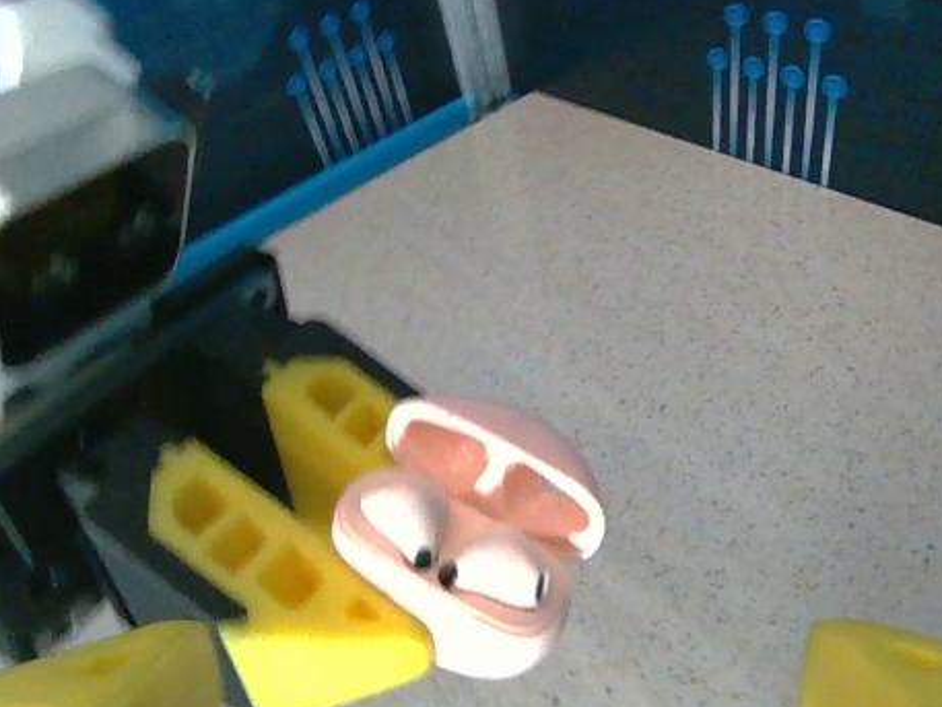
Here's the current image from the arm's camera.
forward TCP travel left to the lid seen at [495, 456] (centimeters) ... 6.2
